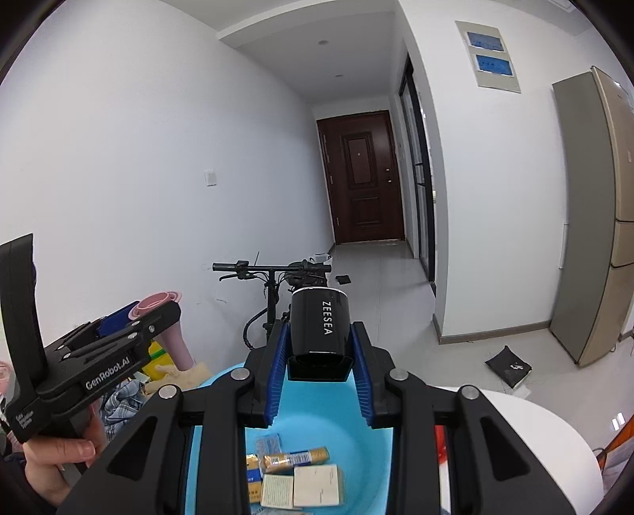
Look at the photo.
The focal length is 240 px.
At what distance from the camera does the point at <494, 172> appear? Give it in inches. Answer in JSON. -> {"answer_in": 40.4}
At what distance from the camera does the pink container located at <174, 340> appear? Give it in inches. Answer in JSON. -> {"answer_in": 7.2}
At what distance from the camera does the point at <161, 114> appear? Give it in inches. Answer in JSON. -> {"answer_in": 31.8}
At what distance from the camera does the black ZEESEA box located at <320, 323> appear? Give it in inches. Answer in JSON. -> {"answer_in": 4.4}
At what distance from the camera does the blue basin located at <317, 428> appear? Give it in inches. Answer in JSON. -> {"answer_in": 12.6}
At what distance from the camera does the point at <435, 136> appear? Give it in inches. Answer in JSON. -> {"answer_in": 44.8}
